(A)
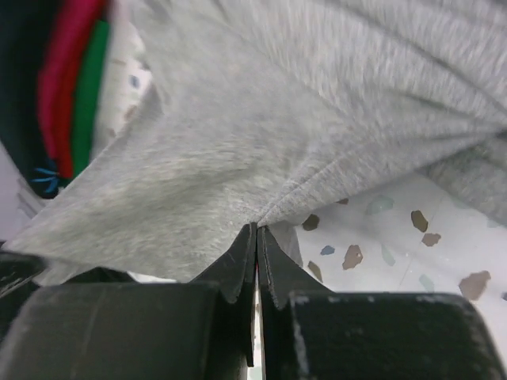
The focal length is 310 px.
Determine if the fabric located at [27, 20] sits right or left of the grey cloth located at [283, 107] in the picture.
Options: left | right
left

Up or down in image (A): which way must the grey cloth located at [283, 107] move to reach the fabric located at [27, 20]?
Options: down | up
up

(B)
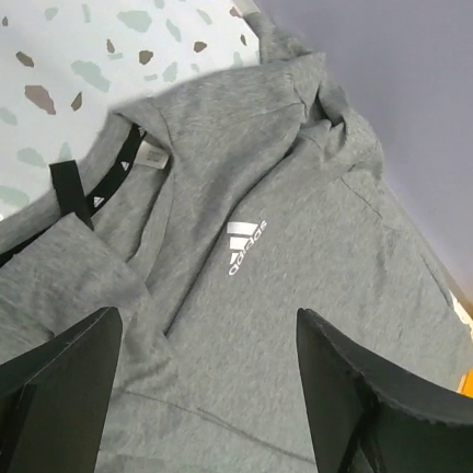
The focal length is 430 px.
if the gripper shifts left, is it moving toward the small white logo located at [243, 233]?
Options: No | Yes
No

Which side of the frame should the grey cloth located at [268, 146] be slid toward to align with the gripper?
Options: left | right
left

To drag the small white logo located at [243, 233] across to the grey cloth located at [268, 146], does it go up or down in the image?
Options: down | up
up

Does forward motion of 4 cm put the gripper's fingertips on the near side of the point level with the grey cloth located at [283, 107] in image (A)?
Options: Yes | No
Yes

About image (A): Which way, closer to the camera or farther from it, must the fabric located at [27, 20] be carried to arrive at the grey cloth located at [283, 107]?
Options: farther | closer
closer

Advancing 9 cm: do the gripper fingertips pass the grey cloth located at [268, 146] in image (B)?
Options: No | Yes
No

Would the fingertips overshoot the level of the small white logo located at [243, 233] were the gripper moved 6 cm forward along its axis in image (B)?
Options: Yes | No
No

